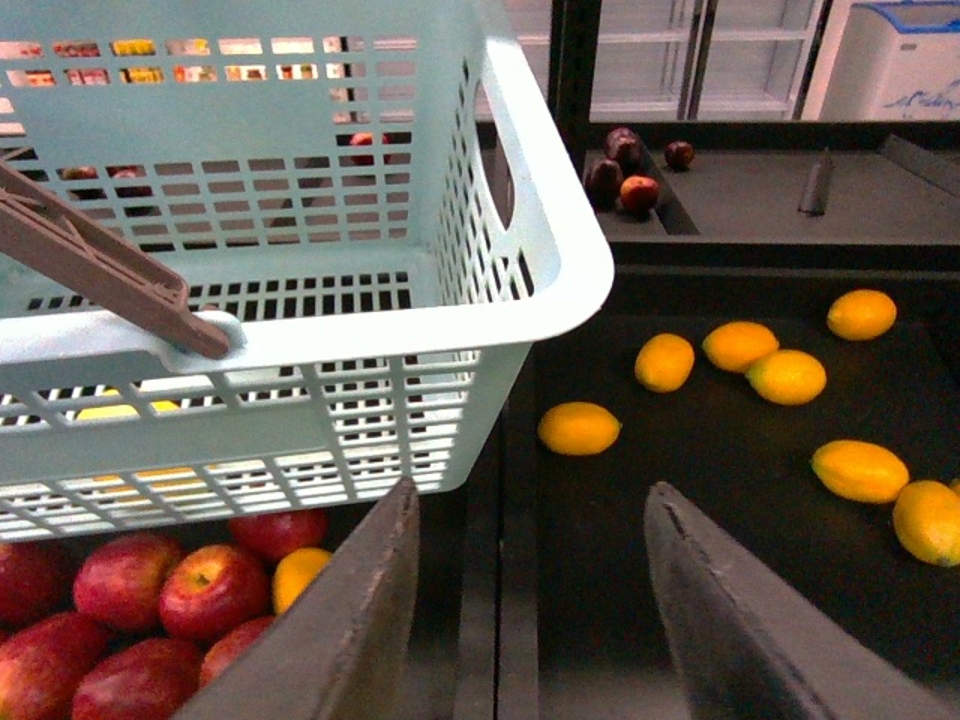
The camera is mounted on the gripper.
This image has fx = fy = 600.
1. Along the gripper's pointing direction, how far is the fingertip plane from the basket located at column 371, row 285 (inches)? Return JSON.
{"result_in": 13.5}
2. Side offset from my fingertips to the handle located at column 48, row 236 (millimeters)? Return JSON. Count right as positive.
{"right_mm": -108}
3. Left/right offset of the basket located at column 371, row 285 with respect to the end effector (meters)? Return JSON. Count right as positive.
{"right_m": -0.091}
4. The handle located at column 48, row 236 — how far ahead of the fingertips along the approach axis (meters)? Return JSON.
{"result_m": 0.058}
